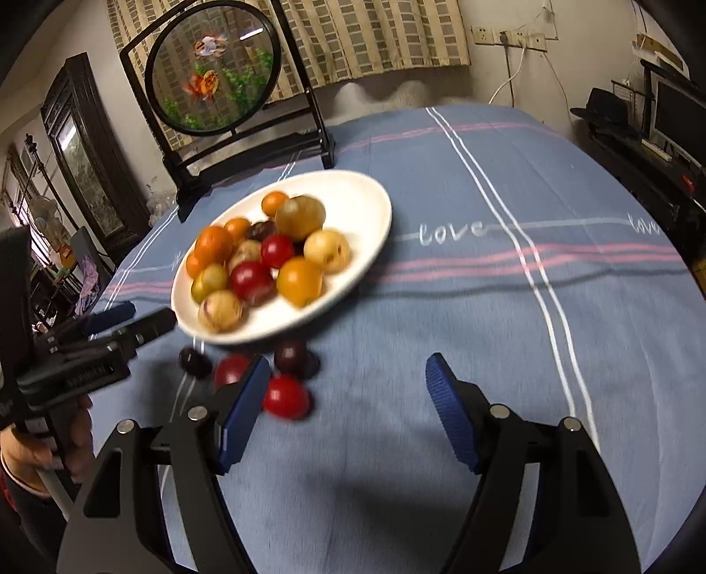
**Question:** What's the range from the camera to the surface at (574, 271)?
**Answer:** 163mm

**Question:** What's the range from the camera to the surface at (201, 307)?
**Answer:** 205mm

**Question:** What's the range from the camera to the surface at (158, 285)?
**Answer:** 338mm

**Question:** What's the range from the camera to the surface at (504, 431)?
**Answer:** 61mm

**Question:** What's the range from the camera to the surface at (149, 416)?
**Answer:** 192mm

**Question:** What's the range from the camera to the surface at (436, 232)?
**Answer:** 243mm

